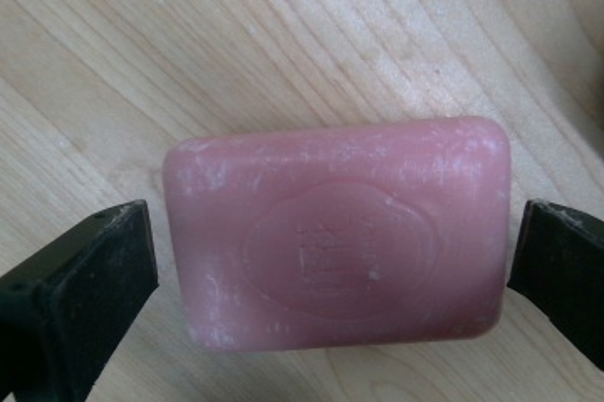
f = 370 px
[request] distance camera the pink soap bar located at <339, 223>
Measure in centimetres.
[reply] Seen from the camera, the pink soap bar located at <339, 223> lies at a depth of 6.7 centimetres.
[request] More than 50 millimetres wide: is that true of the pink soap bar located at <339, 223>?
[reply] yes
